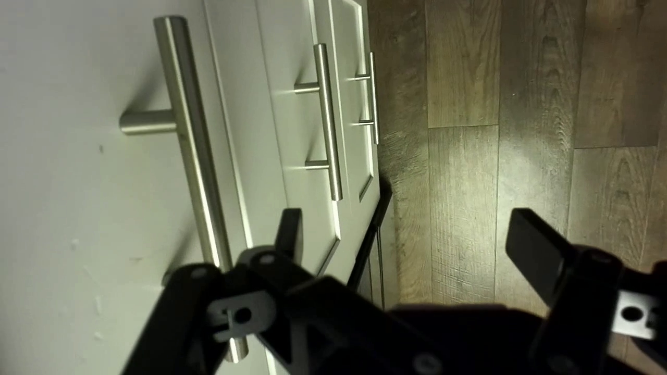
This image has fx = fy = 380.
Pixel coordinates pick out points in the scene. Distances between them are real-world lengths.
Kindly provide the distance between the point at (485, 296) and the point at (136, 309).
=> Close to 963 mm.
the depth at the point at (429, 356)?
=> Its depth is about 71 mm.
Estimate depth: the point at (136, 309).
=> It's about 161 mm away.
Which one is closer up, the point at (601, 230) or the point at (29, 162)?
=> The point at (29, 162).
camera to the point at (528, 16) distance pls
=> The camera is 775 mm from the point at (528, 16).
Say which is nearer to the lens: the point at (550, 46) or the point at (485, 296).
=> The point at (550, 46).
